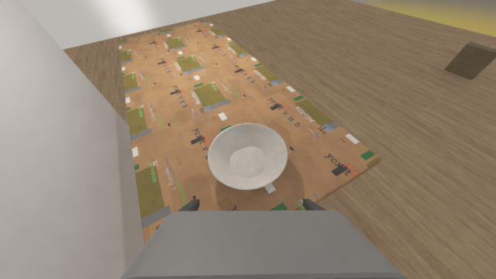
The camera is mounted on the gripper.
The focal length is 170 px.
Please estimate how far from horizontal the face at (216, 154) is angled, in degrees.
44 degrees
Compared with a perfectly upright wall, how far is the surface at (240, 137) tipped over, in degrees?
46 degrees
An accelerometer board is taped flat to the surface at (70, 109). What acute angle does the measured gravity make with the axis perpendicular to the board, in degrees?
90 degrees
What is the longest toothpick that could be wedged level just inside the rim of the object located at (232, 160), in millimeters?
172 millimeters
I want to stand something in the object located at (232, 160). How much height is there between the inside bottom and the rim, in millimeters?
40 millimeters
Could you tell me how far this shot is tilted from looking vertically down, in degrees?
39 degrees
